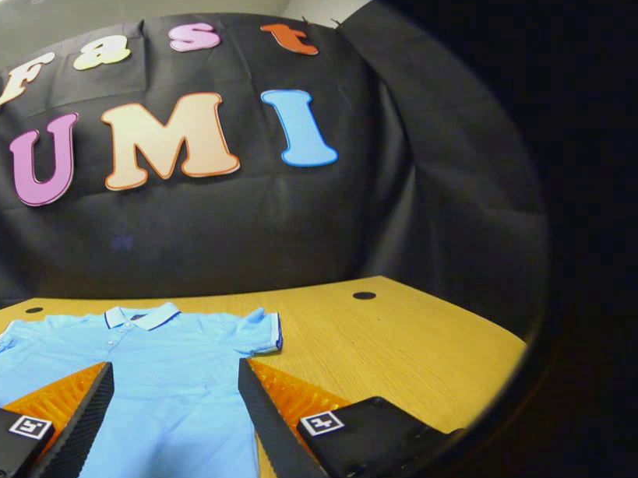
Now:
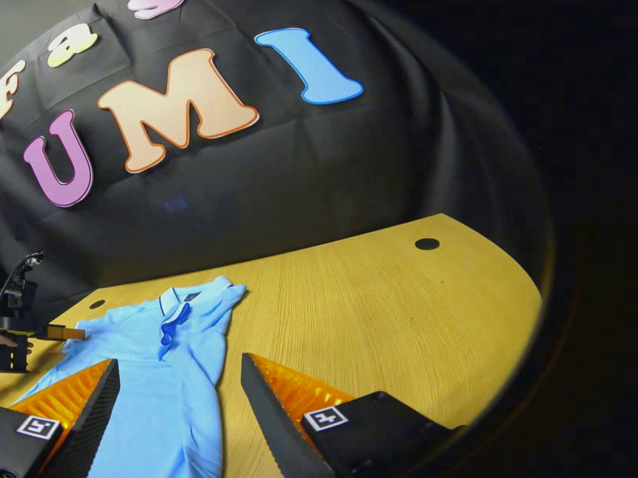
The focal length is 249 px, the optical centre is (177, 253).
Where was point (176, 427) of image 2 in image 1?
[131, 431]
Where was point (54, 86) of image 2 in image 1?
[69, 86]
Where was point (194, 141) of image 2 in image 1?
[176, 174]
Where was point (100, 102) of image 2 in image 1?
[105, 115]
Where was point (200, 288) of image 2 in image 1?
[147, 311]
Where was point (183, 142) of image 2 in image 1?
[166, 173]
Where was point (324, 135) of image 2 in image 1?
[290, 194]
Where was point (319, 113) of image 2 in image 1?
[292, 173]
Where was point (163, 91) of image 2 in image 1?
[164, 122]
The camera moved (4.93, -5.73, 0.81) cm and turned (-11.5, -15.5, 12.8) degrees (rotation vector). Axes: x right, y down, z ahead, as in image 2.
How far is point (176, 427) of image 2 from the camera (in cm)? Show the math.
Same point in image 1: (131, 431)
Lens distortion: too large to triangulate
Depth by eye ≈ 20.3 cm
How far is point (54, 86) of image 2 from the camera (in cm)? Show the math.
Same point in image 1: (69, 86)
Lens distortion: too large to triangulate
Depth by eye ≈ 56.4 cm
